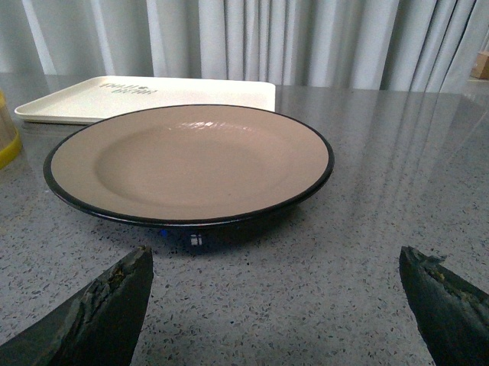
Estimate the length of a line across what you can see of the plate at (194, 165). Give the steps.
Real size ≈ 20.3 cm
Edges: (44, 165), (332, 165)
Apparent size = 332 − 44 = 288 px
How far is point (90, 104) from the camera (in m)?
0.526
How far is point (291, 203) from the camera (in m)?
0.180
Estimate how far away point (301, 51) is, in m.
0.661
